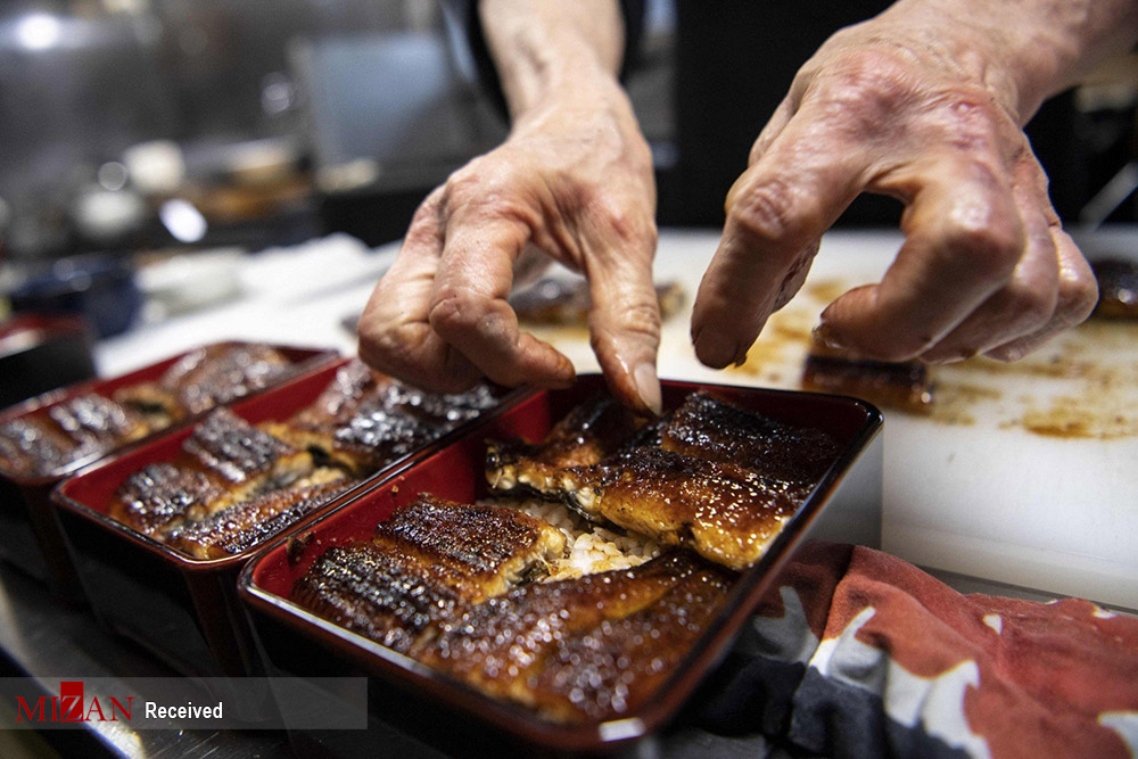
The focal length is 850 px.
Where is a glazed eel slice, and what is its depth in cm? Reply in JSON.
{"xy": [582, 636], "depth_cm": 21.0}
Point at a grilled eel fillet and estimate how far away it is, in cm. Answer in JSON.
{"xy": [675, 475], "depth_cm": 26.3}
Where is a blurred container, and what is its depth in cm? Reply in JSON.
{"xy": [83, 293], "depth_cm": 64.1}
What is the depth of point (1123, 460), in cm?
31.3
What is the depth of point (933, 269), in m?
0.199
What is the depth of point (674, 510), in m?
0.248
